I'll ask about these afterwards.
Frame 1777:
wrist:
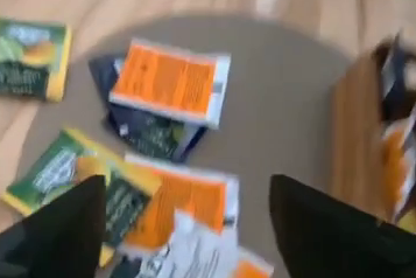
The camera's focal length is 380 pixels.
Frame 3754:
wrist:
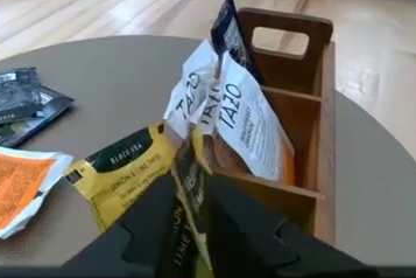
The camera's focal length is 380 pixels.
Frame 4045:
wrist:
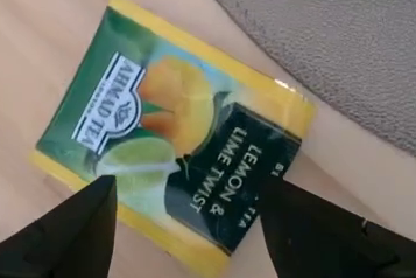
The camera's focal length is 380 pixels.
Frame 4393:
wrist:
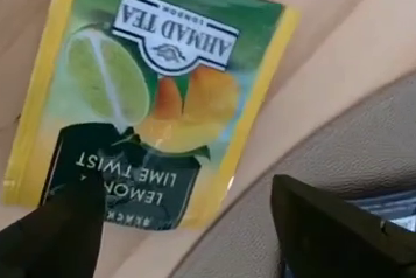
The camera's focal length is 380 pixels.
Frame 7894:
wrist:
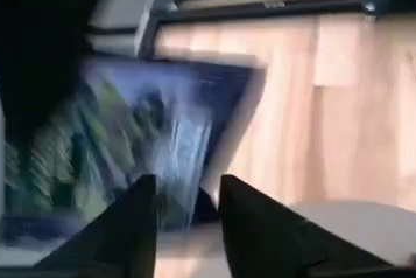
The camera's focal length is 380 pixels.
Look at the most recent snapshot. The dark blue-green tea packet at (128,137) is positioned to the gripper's left.
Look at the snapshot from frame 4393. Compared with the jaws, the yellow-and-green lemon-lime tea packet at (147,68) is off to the left.
